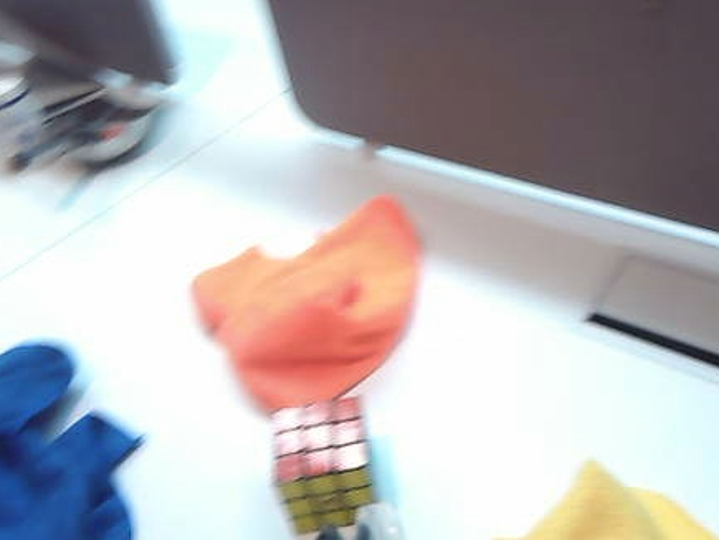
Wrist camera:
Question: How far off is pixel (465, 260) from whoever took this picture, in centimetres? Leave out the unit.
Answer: 67.9

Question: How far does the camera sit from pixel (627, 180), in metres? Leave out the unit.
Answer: 0.639

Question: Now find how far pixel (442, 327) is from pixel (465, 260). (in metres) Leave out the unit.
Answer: 0.089

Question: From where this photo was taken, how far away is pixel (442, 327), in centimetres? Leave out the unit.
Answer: 61.7

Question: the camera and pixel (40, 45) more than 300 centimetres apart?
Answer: No.

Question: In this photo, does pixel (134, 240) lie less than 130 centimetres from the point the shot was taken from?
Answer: Yes.

